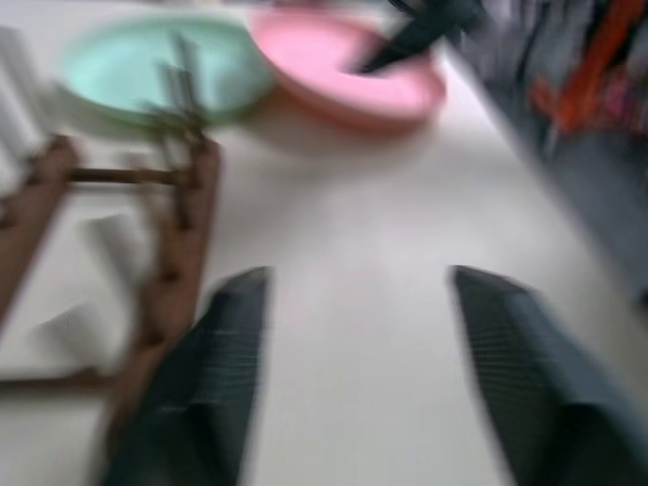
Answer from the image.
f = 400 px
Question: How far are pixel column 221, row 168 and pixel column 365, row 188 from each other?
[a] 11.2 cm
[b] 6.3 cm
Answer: [a]

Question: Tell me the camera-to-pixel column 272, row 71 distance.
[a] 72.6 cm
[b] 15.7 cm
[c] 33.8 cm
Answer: [c]

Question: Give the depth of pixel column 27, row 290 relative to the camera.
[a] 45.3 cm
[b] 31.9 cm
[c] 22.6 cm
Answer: [c]

